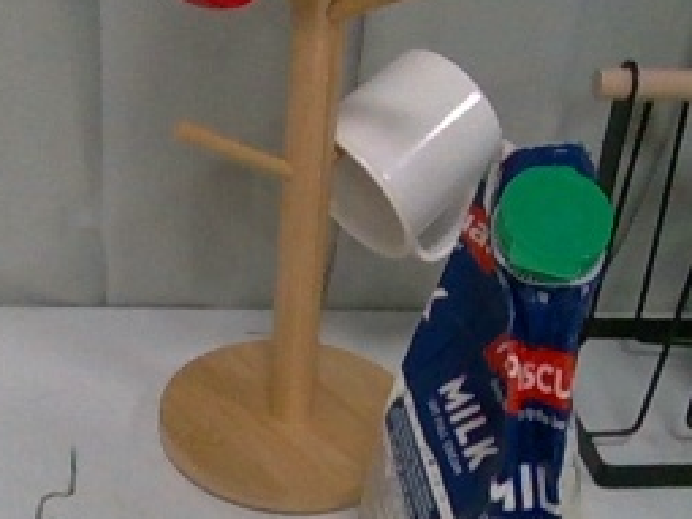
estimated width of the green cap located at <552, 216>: 3 centimeters
